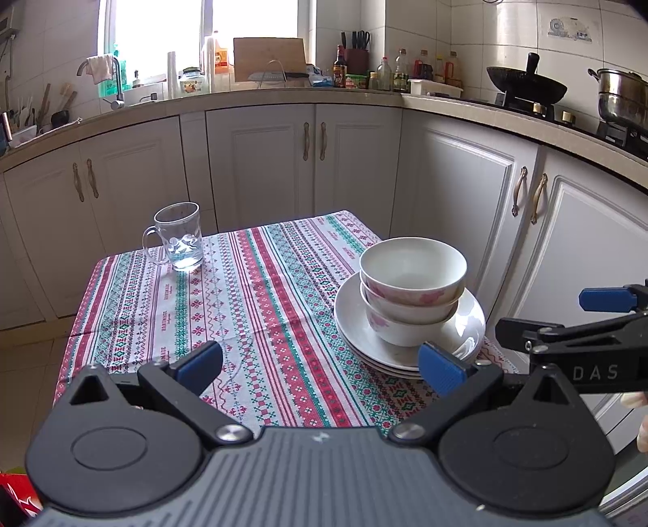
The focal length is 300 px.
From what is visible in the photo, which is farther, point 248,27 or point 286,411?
point 248,27

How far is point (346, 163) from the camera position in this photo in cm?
111.3

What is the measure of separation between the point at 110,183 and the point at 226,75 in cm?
74.7

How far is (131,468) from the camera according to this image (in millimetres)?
43

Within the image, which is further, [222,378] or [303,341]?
[303,341]

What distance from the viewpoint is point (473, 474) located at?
0.043m

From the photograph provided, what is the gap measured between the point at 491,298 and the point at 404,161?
2.115 feet

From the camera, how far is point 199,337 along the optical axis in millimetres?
356

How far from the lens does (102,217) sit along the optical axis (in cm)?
85.1

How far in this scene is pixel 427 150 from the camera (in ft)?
3.269

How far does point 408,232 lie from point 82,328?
1191 mm

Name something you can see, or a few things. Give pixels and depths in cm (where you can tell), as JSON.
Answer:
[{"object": "striped tablecloth", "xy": [243, 304], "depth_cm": 41.3}, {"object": "glass mug", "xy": [178, 237]}, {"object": "wok", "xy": [527, 87], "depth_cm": 65.4}, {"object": "pot", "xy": [620, 97]}]

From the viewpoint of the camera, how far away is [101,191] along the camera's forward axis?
0.804 metres

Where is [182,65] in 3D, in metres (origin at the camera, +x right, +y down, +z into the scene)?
(-0.629, -0.937, 1.014)

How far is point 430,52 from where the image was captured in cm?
113.7

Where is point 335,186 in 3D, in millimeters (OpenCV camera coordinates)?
(53, -342, 1152)

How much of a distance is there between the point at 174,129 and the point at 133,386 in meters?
0.983

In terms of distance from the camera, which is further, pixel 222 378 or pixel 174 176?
pixel 174 176
